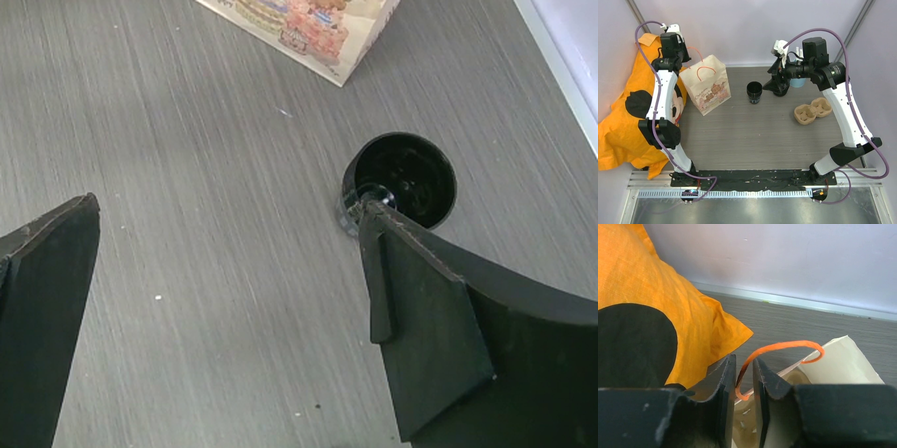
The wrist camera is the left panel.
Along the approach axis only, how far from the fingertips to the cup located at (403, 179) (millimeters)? 212 mm
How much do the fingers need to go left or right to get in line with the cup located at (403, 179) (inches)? Right by 6.3 in
